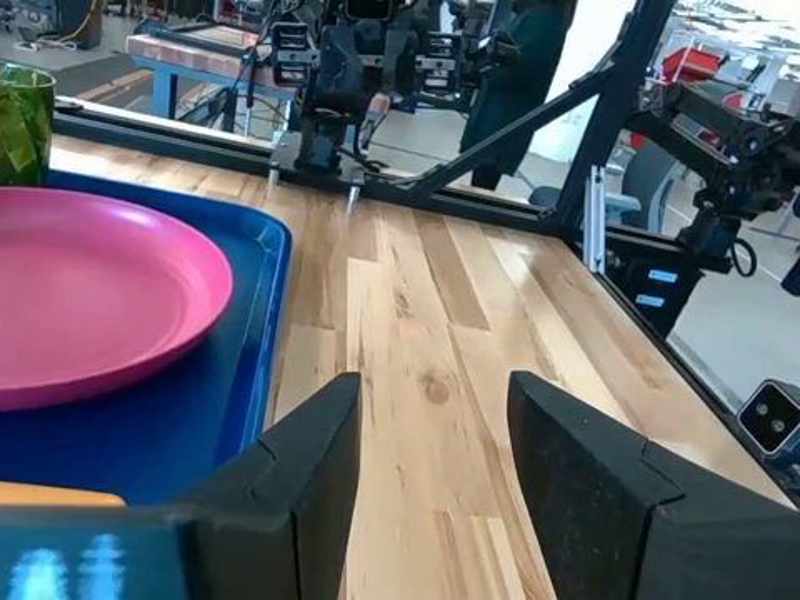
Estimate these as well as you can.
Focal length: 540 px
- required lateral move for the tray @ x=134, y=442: left
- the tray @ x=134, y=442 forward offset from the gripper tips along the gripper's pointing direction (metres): 0.144
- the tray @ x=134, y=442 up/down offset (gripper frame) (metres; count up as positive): -0.110
